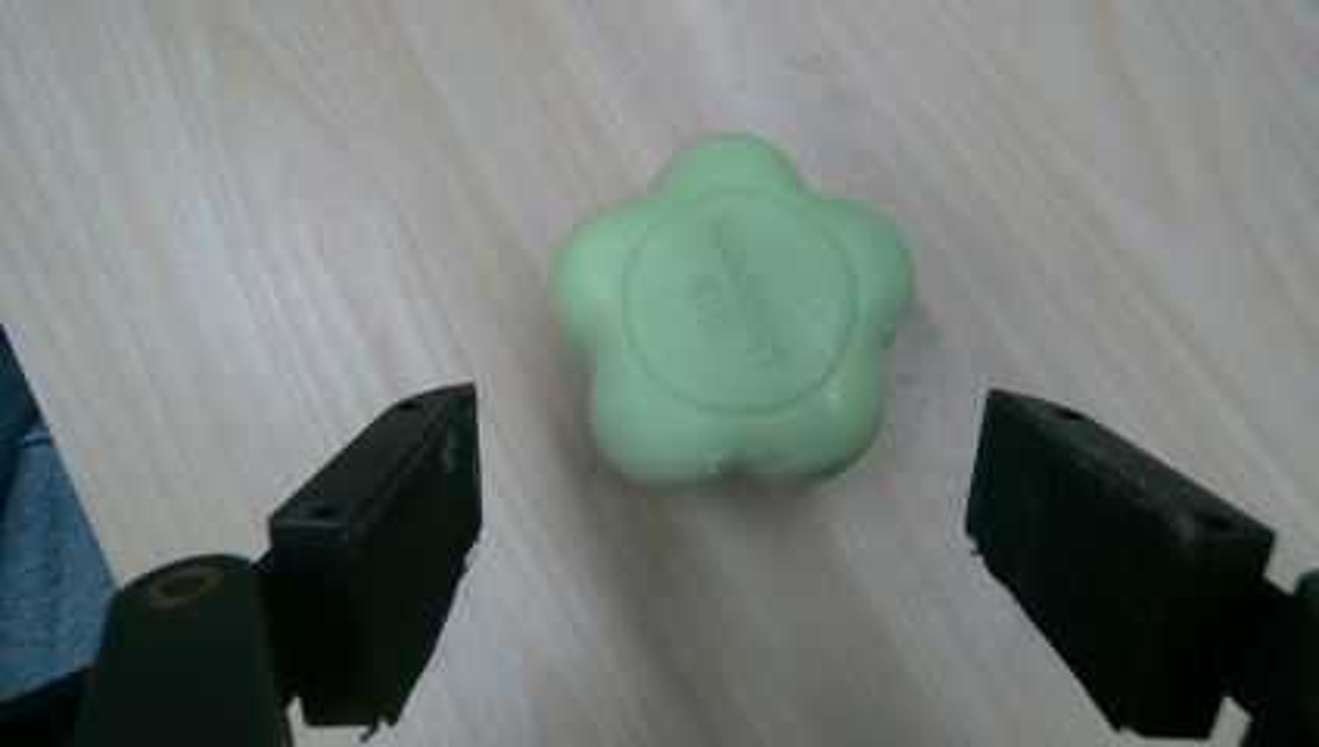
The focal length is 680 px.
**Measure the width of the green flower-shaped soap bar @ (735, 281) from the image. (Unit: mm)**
59 millimeters

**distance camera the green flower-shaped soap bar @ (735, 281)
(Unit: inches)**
4.4 inches

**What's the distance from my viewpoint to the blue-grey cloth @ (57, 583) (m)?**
0.215 meters

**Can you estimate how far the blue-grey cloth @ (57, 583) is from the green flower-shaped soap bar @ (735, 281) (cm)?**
24.4 centimeters

